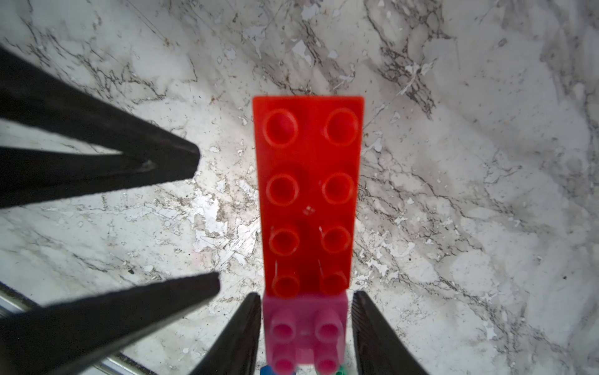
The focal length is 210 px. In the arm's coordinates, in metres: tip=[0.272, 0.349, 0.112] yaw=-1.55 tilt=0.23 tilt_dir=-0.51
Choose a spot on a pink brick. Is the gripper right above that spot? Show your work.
Pink brick: pixel (305, 327)
Where the gripper would land: (302, 306)
Error right in the image ≈ -0.001 m
Error up in the image ≈ 0.007 m, after correcting for the viewing angle (in raw pixels, the point is below the landing spot)
Image right, in the arm's axes = (cos(yaw), sin(yaw)) = (cos(-1.55), sin(-1.55)) = (0.021, -1.000)
Image up, in the arm's axes = (-sin(yaw), cos(yaw)) = (1.000, 0.021)
Move = error right × image right + error up × image up = -0.001 × (0.021, -1.000) + 0.007 × (1.000, 0.021) = (0.007, 0.001) m
Target = tip + move = (0.272, 0.349) + (0.007, 0.001) = (0.279, 0.350) m
Distance to move = √(0.007² + 0.001²) = 0.007 m
Lined up (within 0.02 m)? 0.007 < 0.02, so yes
